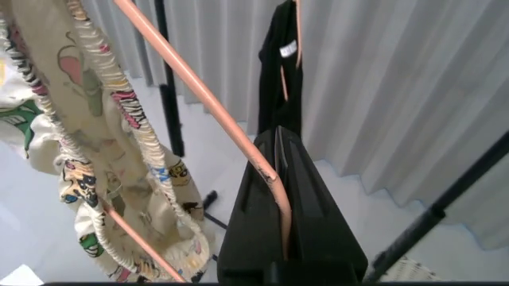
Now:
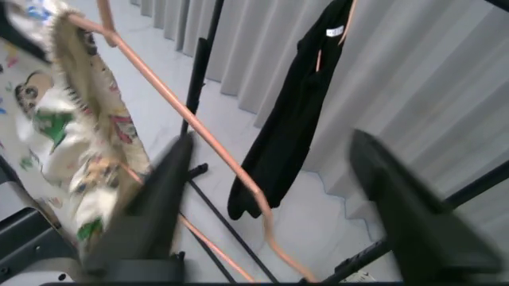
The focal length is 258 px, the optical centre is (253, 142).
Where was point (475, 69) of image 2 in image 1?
[445, 12]
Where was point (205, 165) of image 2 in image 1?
[213, 193]
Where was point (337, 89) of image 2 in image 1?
[315, 74]
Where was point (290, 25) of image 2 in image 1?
[247, 27]
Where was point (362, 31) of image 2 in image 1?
[319, 11]
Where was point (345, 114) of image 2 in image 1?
[331, 95]
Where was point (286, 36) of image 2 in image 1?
[247, 39]
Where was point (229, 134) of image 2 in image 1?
[226, 152]
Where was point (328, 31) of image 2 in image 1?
[281, 50]
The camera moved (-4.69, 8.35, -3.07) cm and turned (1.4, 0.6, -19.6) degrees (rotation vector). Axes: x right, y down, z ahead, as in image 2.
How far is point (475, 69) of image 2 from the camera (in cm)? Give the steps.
In image 1: (445, 12)
Lens distortion: small
Corrected for the turn = (445, 12) rotated by (-1.4, -0.6, 19.6) degrees = (470, 91)
Disparity in y = 91 - 69 = 22 px
Pixels from centre = 91 - 142 = -51 px
Depth = (focal length × move down - pixels from centre × move ahead) / disparity = (258 × 8.35 - (-51) × (-3.07)) / 22 = (2154.3 - 156.57) / 22 = 1997.73 / 22 = 90.8 cm
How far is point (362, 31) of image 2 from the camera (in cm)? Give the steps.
In image 1: (319, 11)
Lens distortion: small
Corrected for the turn = (319, 11) rotated by (-1.4, -0.6, 19.6) degrees = (354, 48)
Disparity in y = 48 - 31 = 17 px
Pixels from centre = 48 - 142 = -94 px
Depth = (focal length × move down - pixels from centre × move ahead) / disparity = (258 × 8.35 - (-94) × (-3.07)) / 17 = (2154.3 - 288.58) / 17 = 1865.72 / 17 = 109.7 cm
